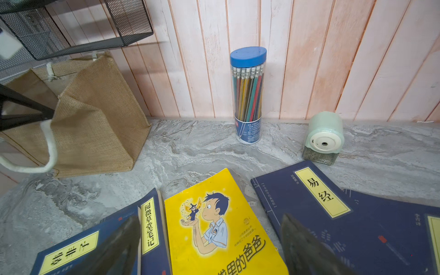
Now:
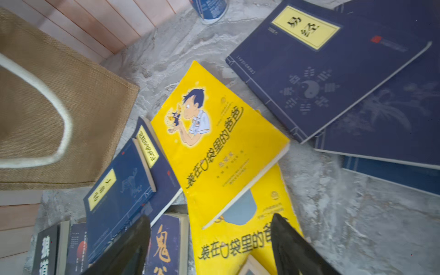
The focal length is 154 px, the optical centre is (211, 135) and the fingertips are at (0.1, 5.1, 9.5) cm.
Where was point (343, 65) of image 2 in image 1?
[356, 246]
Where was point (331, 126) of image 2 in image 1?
out of view
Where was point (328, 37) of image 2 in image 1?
[341, 212]
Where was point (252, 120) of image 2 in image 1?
[272, 261]
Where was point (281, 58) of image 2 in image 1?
[301, 208]
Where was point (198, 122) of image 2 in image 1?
[215, 230]
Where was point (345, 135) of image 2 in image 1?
out of view
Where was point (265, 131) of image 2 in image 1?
out of view
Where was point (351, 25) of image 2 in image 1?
[360, 213]
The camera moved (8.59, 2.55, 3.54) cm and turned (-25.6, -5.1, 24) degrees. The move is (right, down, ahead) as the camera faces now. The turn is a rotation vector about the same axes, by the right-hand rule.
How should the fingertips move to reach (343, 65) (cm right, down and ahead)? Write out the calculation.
Match in image 1: (356, 246)
Lens distortion: small, but non-square pixels can throw off triangulation
Estimated depth: about 17.9 cm
Right of the camera: about 15.4 cm
Down from the camera: about -7.6 cm
From the fingertips = (right, down, depth) - fingertips = (15.4, -7.6, 17.9) - (0.1, 5.1, 9.5) = (15.3, -12.7, 8.4) cm
Between the fingers? no
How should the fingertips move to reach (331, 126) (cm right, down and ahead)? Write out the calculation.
Match in image 1: out of view, so can't triangulate
Estimated depth: about 17.7 cm
Right of the camera = (x - centre x) * depth / focal length = (331 - 211) * 17.7 / 154 = 13.8 cm
Down from the camera = (y - centre y) * depth / focal length = (126 - 135) * 17.7 / 154 = -1.0 cm
From the fingertips = (right, down, depth) - fingertips = (13.8, -1.0, 17.7) - (0.1, 5.1, 9.5) = (13.7, -6.1, 8.2) cm
Between the fingers? no
